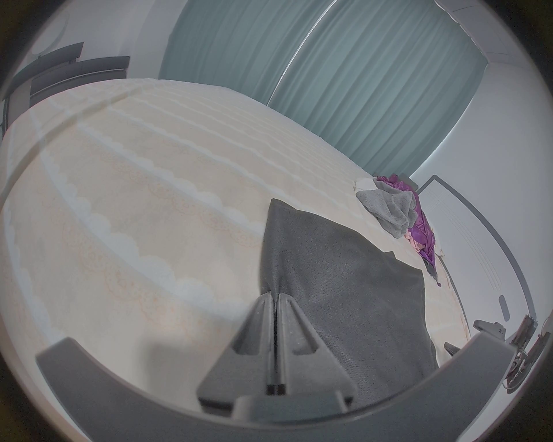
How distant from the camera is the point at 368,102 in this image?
3.280 ft

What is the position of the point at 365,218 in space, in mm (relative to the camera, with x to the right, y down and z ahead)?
(202, -5, 306)

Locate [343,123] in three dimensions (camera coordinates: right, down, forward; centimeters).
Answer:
(64.2, -92.7, 118.4)

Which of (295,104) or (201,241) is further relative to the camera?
(295,104)

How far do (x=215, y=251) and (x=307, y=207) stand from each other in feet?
0.471

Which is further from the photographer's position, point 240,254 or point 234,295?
point 240,254

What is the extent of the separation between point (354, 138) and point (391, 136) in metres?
0.395

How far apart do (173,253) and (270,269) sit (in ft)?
0.229

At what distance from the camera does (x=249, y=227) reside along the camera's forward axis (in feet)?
0.446

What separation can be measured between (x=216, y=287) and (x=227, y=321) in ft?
0.074

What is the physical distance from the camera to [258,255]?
121 millimetres

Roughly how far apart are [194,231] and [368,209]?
0.402 m

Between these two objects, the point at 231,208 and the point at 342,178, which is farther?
the point at 342,178

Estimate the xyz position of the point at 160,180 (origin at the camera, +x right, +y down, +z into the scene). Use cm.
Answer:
(-10.9, -3.8, 11.7)

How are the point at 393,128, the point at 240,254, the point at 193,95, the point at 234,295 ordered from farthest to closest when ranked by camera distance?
1. the point at 393,128
2. the point at 193,95
3. the point at 240,254
4. the point at 234,295

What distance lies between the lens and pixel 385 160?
1.303 m

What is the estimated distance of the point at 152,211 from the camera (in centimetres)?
9.6

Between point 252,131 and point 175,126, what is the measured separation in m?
0.189

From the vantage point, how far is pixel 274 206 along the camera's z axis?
0.159 meters

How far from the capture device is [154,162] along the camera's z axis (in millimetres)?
126

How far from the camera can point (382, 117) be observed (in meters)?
1.041

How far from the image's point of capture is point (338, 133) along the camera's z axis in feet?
4.113

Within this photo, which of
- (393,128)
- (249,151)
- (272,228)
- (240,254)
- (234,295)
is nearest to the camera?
(234,295)
